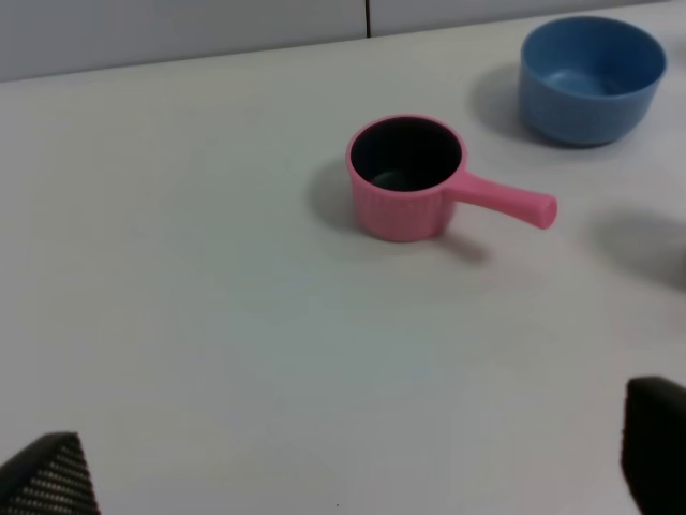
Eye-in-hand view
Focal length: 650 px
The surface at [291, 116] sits 60.0 cm from the camera.
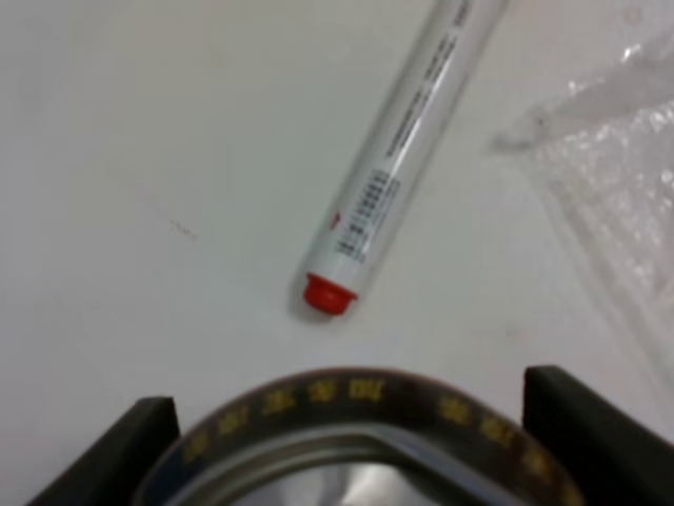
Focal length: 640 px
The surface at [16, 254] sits 19.4 cm from the camera.
